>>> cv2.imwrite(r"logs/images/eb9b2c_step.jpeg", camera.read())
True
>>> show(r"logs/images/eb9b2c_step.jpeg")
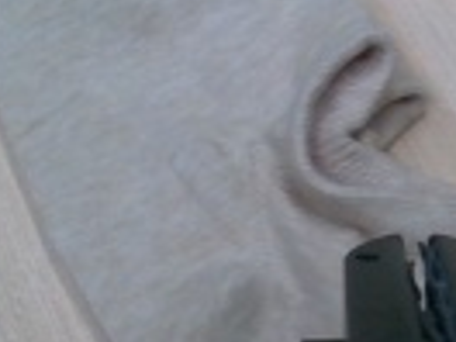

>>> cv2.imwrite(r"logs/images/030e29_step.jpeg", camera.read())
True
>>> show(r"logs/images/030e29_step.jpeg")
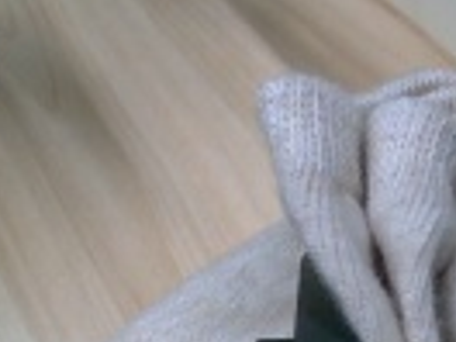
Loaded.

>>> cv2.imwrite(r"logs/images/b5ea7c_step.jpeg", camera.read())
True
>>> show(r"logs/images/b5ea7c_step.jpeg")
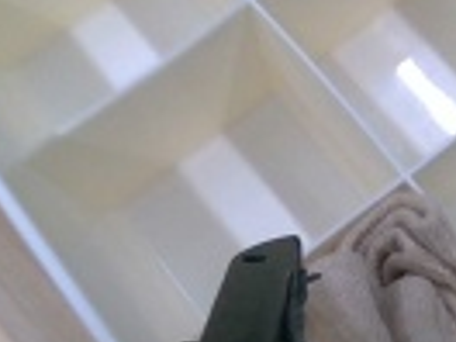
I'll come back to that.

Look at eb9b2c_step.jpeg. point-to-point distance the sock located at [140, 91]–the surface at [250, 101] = 2.6 centimeters
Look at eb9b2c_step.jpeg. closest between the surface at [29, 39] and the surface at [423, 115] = the surface at [423, 115]
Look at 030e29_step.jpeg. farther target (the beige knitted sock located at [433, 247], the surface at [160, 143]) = the surface at [160, 143]
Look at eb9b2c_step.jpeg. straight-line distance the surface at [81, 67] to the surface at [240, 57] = 3.7 centimeters
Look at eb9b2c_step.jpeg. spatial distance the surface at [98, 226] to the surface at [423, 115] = 7.5 centimeters
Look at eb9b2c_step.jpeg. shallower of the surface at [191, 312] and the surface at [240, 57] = the surface at [191, 312]
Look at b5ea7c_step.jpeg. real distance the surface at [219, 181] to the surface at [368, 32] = 6.3 centimeters
